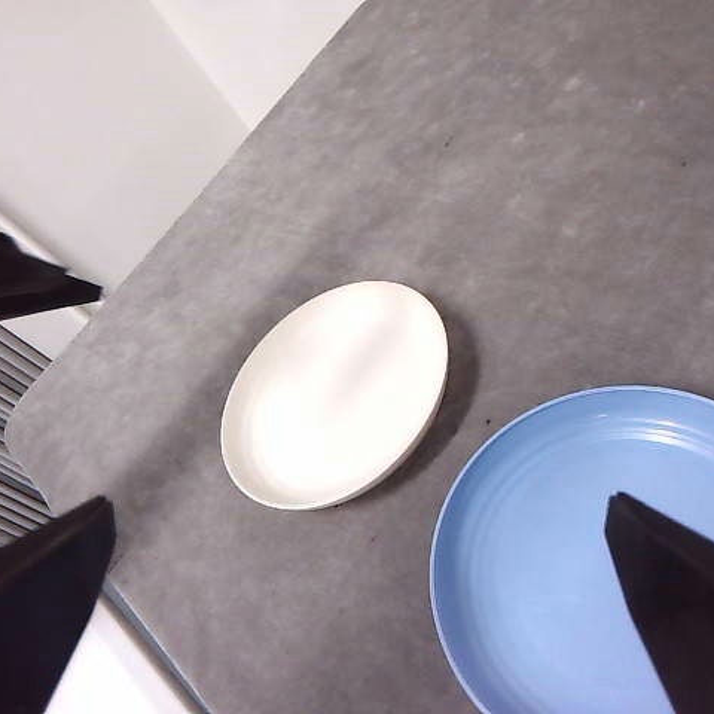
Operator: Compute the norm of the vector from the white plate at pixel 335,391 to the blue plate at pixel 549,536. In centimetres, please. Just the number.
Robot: 21.3
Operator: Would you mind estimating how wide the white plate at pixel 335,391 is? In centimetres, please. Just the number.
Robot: 19.9
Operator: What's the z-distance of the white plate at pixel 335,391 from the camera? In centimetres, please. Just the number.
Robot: 53.1
